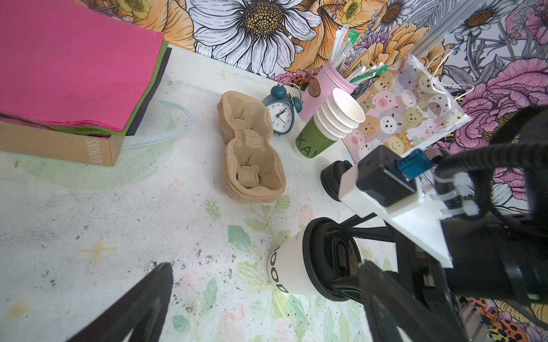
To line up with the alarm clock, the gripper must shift right.
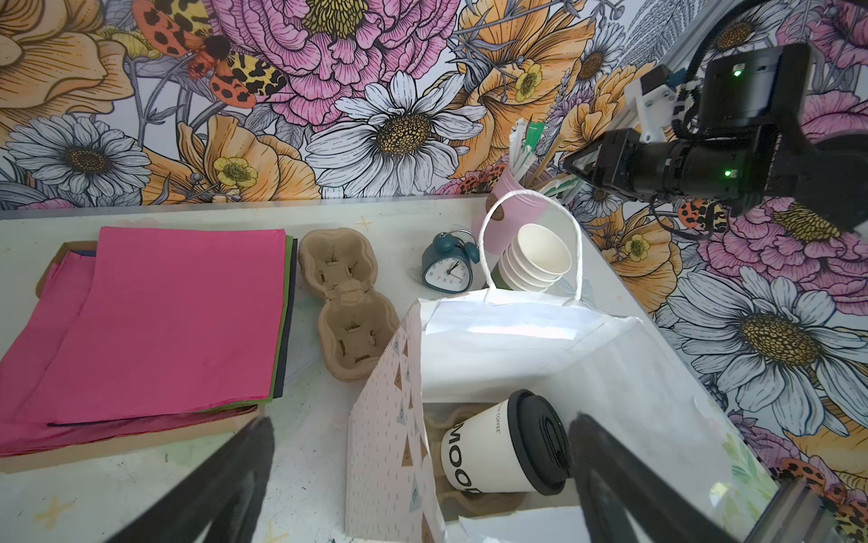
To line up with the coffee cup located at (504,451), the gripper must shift right.
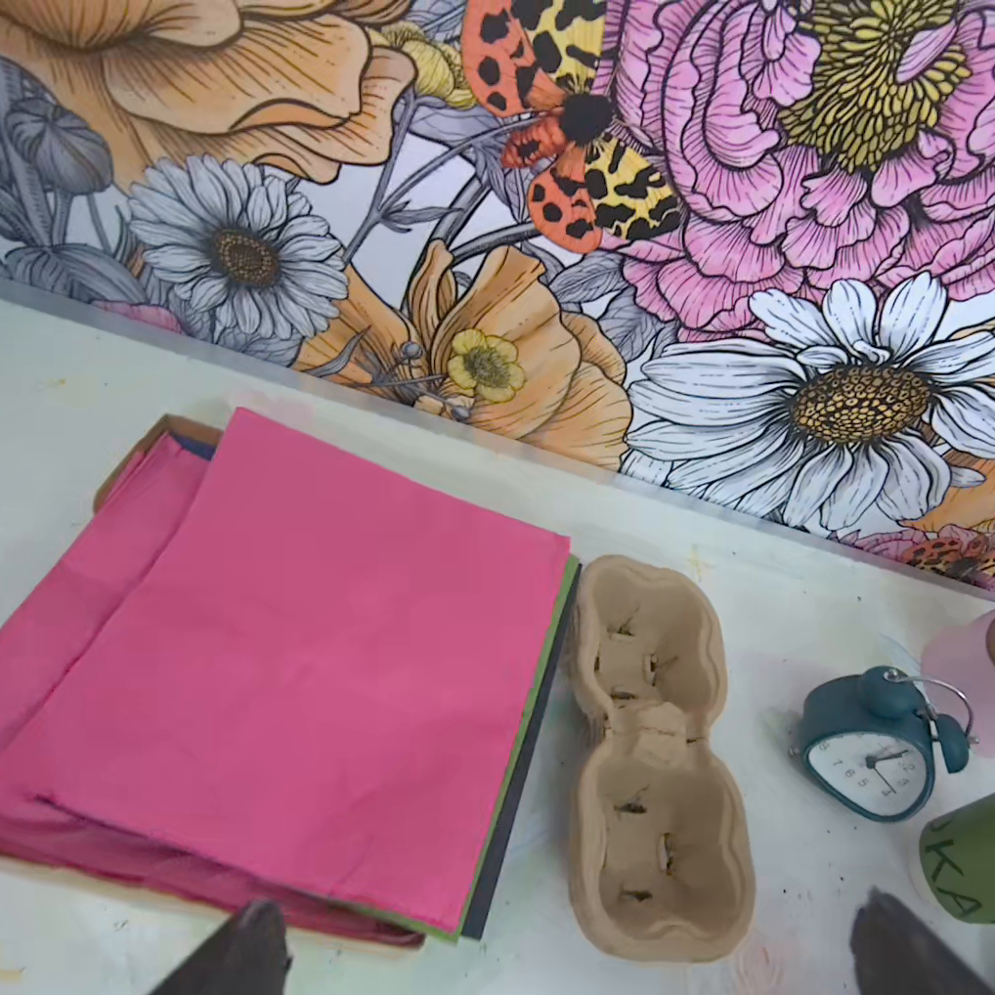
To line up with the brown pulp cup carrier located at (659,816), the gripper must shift right.
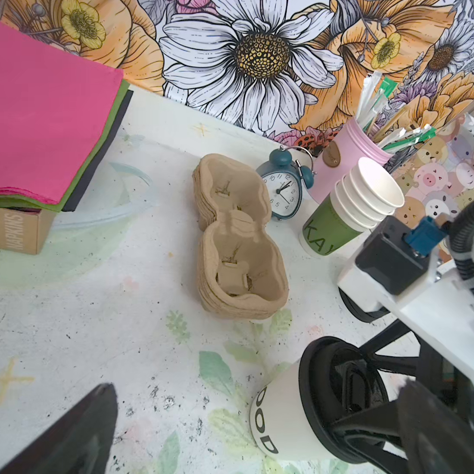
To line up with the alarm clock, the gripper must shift right.
